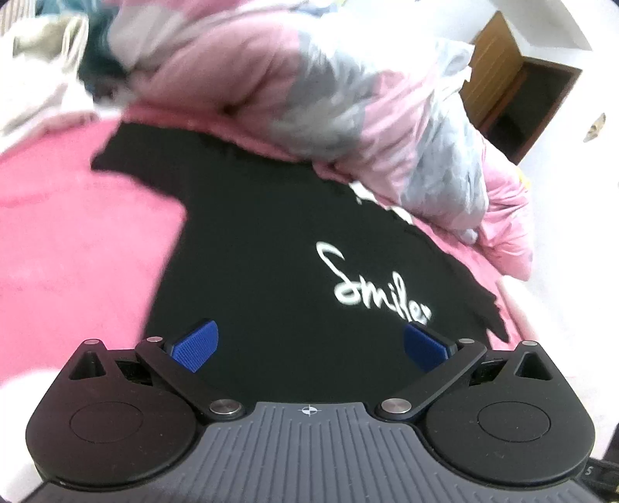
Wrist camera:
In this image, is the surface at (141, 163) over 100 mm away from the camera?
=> yes
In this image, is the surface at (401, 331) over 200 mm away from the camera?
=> yes
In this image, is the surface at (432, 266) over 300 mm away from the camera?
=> yes
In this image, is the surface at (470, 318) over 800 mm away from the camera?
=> no
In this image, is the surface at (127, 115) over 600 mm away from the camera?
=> no
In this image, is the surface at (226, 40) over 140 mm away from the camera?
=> yes
